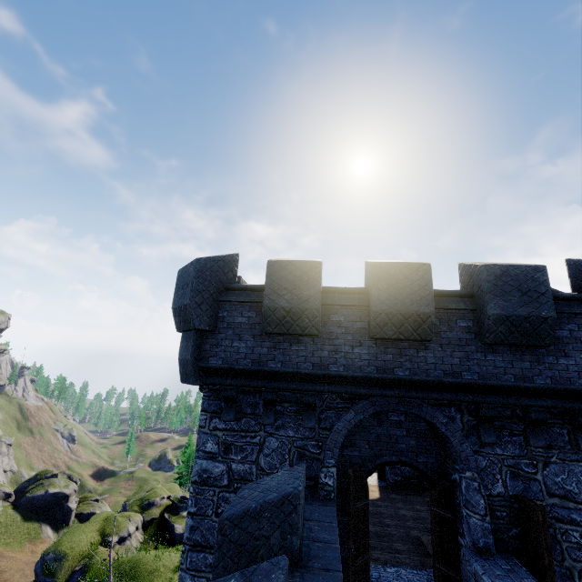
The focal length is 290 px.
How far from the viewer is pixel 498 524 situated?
6.17 m

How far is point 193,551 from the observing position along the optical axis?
661 centimetres

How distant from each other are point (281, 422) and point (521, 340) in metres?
5.76

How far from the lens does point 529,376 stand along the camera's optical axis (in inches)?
253

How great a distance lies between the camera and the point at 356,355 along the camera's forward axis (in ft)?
22.8

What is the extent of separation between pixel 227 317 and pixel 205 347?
94 centimetres

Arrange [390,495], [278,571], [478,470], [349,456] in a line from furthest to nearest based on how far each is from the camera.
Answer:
[390,495]
[349,456]
[478,470]
[278,571]

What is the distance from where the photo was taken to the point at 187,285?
7.45 m

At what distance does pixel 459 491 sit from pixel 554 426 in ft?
8.47

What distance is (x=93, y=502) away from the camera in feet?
129

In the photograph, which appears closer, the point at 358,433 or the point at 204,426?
the point at 204,426

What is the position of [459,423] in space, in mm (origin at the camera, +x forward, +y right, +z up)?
(6750, 3913, -3069)

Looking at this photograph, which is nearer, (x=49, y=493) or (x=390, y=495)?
(x=390, y=495)

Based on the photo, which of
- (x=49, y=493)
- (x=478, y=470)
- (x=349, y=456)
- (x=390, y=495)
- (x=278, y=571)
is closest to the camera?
(x=278, y=571)

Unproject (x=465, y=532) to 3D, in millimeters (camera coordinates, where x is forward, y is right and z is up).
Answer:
(6320, 3782, -5244)

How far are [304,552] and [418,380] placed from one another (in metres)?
3.97

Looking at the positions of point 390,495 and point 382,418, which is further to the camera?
point 390,495

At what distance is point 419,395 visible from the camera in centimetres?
662

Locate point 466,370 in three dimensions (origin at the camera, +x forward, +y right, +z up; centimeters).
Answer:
(660, 397, -181)

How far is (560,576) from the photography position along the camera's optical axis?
5.84 meters

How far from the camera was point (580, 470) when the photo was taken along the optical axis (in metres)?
6.27

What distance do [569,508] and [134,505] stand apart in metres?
37.6

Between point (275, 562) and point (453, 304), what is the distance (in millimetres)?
6259
